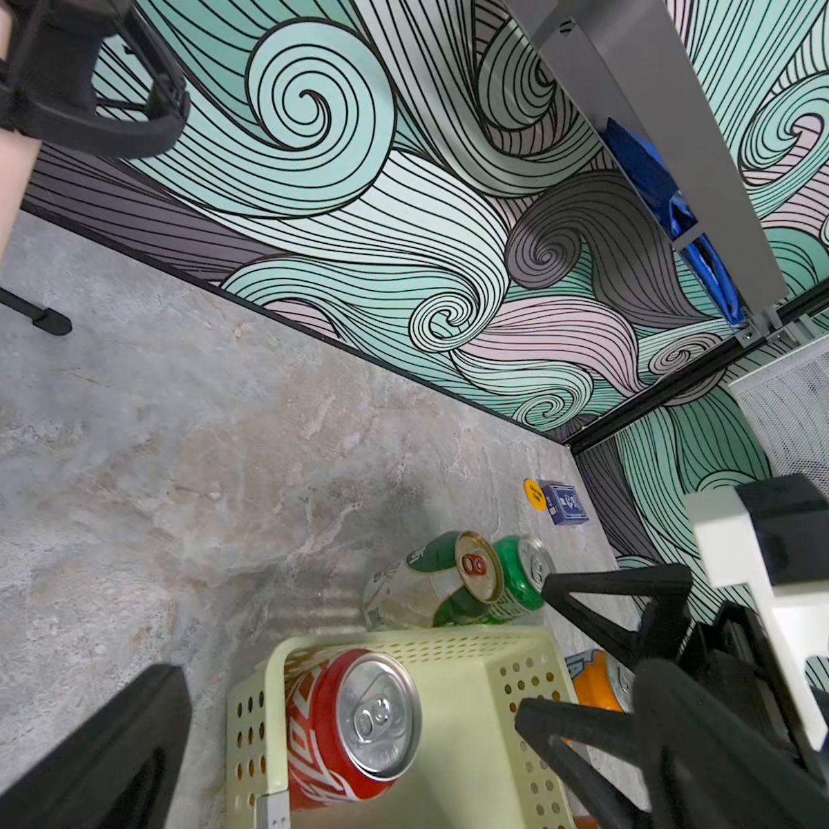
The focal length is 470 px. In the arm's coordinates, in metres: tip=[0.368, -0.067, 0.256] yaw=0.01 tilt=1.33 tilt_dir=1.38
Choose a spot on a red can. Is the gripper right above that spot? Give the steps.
Red can: pixel (355, 709)
Going straight down, the gripper lands at: (89, 825)
Offset right in the picture ≈ 0.078 m
Offset up in the picture ≈ 0.039 m
Picture right, in the arm's axes = (cos(yaw), sin(yaw)) = (cos(0.01), sin(0.01)) = (1.000, 0.010)
Picture up, in the arm's axes = (-sin(yaw), cos(yaw)) = (-0.010, 1.000)
Move = offset right × picture right + offset up × picture up = 0.078 × (1.000, 0.010) + 0.039 × (-0.010, 1.000) = (0.078, 0.040) m
New position = tip + move = (0.368, -0.067) + (0.078, 0.040) = (0.446, -0.027) m
Length of the move = √(0.078² + 0.040²) = 0.088 m
Lined up (within 0.02 m)? 0.088 ≥ 0.02, so no
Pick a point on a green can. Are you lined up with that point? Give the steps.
Green can: pixel (521, 550)
Going straight down, the gripper lands at: (89, 825)
Offset right in the picture ≈ 0.242 m
Offset up in the picture ≈ 0.186 m
Picture right, in the arm's axes = (cos(yaw), sin(yaw)) = (cos(0.01), sin(0.01)) = (1.000, 0.010)
Picture up, in the arm's axes = (-sin(yaw), cos(yaw)) = (-0.010, 1.000)
Move = offset right × picture right + offset up × picture up = 0.242 × (1.000, 0.010) + 0.186 × (-0.010, 1.000) = (0.240, 0.188) m
New position = tip + move = (0.368, -0.067) + (0.240, 0.188) = (0.608, 0.121) m
Length of the move = √(0.240² + 0.188²) = 0.305 m
Lined up (within 0.02 m)? 0.305 ≥ 0.02, so no
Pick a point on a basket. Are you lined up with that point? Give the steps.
Basket: pixel (479, 781)
Going straight down, the gripper lands at: (89, 825)
Offset right in the picture ≈ 0.287 m
Offset up in the picture ≈ 0.048 m
Picture right, in the arm's axes = (cos(yaw), sin(yaw)) = (cos(0.01), sin(0.01)) = (1.000, 0.010)
Picture up, in the arm's axes = (-sin(yaw), cos(yaw)) = (-0.010, 1.000)
Move = offset right × picture right + offset up × picture up = 0.287 × (1.000, 0.010) + 0.048 × (-0.010, 1.000) = (0.287, 0.051) m
New position = tip + move = (0.368, -0.067) + (0.287, 0.051) = (0.655, -0.016) m
Length of the move = √(0.287² + 0.051²) = 0.291 m
Lined up (within 0.02 m)? 0.291 ≥ 0.02, so no
